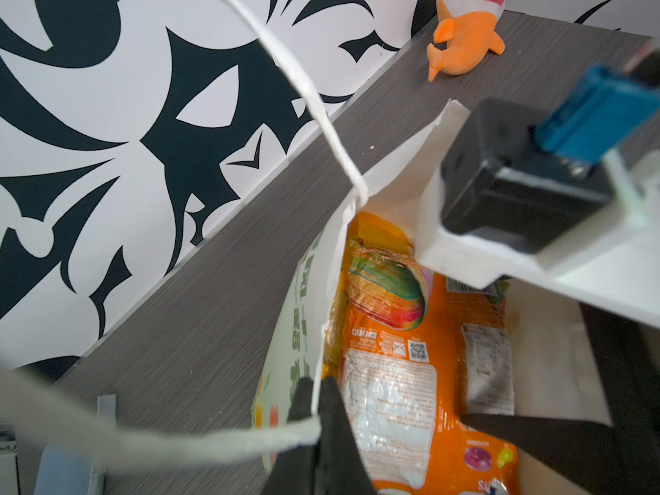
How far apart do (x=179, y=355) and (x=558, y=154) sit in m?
0.469

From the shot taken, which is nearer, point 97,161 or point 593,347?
point 593,347

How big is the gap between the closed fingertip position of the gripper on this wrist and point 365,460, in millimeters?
90

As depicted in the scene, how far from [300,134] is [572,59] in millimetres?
467

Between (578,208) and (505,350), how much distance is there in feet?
0.481

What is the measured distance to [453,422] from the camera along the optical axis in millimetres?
166

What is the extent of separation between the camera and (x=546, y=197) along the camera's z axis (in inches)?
2.96

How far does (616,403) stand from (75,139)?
48.7 centimetres

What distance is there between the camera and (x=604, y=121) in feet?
0.222

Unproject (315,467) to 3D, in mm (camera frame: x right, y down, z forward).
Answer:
(-4, 48, 67)

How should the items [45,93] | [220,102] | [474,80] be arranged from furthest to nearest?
[474,80] > [220,102] > [45,93]

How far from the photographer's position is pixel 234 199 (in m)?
0.515

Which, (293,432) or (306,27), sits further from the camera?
(306,27)

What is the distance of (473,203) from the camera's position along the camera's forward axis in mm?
80

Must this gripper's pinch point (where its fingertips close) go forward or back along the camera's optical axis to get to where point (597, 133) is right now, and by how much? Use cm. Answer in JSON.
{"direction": "back", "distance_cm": 2.6}

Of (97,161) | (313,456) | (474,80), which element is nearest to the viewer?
(313,456)

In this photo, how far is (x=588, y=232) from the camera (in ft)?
0.255

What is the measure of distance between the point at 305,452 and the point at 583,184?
0.093 meters

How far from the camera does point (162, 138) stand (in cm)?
37.8

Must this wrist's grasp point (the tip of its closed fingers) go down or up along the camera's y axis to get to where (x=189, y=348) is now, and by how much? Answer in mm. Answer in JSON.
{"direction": "down", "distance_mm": 93}

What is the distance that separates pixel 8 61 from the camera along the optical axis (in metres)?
0.246

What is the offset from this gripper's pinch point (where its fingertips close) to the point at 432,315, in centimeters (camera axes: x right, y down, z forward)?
(7.4, -0.5, 9.6)

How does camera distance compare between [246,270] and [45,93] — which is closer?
[45,93]

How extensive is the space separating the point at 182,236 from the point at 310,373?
0.471 meters

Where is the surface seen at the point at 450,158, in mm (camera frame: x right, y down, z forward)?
(39, -27, 92)

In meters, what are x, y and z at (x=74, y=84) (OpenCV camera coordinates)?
(-0.287, -0.171, 0.286)

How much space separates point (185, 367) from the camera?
0.395 metres
